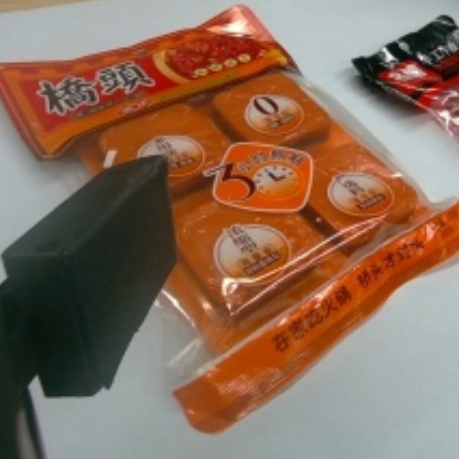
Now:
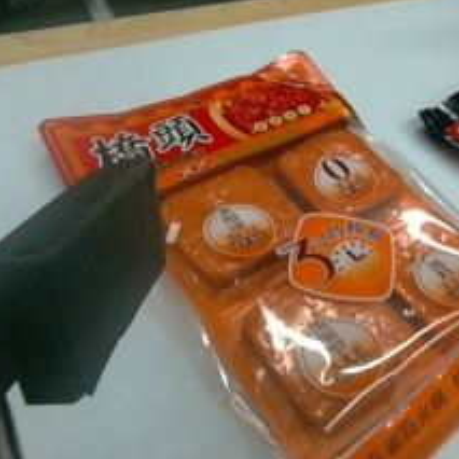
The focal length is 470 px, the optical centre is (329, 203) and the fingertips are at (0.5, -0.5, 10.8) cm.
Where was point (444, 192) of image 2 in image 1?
[372, 130]
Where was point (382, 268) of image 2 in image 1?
[299, 186]
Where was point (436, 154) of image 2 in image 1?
[368, 97]
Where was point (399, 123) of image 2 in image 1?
[337, 71]
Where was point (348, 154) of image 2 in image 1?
[279, 93]
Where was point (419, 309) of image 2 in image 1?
[329, 219]
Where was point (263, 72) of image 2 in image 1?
[208, 25]
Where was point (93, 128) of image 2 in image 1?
[41, 72]
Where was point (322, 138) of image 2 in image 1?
[257, 82]
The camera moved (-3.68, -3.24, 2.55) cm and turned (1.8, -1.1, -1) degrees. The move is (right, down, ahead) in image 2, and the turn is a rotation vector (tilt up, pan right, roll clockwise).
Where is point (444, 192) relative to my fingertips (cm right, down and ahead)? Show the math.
In image 1: (372, 130)
Lens distortion: small
Corrected for the turn = (372, 130) rotated by (-1.8, 1.1, 1) degrees = (382, 146)
Shift in x = 382 - 444 = -62 px
Pixels from centre = 382 - 329 = 53 px
Depth = (focal length × move right - pixels from centre × move ahead) / shift = (470 × (-3.68) - 53 × 2.55) / (-62) = (-1729.6 - 135.15) / (-62) = -1864.75 / (-62) = 30.1 cm
Right of the camera = (x - centre x) × depth / focal length = (444 - 329) × 30.1 / 470 = 7.4 cm
Down from the camera = (y - centre y) × depth / focal length = (192 - 203) × 30.1 / 470 = -0.7 cm
From the fingertips = (right, down, depth) - fingertips = (7.4, -0.7, 30.1) - (0.5, -0.5, 10.8) = (6.9, -0.2, 19.3) cm
Is that point where the fingertips would close? no
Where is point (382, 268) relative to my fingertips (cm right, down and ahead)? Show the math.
In image 1: (299, 186)
Lens distortion: small
Corrected for the turn = (299, 186) rotated by (-1.8, 1.1, 1) degrees = (308, 200)
Shift in x = 308 - 382 = -74 px
Pixels from centre = 308 - 329 = -21 px
Depth = (focal length × move right - pixels from centre × move ahead) / shift = (470 × (-3.68) - (-21) × 2.55) / (-74) = (-1729.6 - (-53.55)) / (-74) = -1676.05 / (-74) = 22.6 cm
Right of the camera = (x - centre x) × depth / focal length = (382 - 329) × 22.6 / 470 = 2.5 cm
Down from the camera = (y - centre y) × depth / focal length = (268 - 203) × 22.6 / 470 = 3.1 cm
From the fingertips = (right, down, depth) - fingertips = (2.5, 3.1, 22.6) - (0.5, -0.5, 10.8) = (2.0, 3.6, 11.8) cm
Is that point where the fingertips would close? no
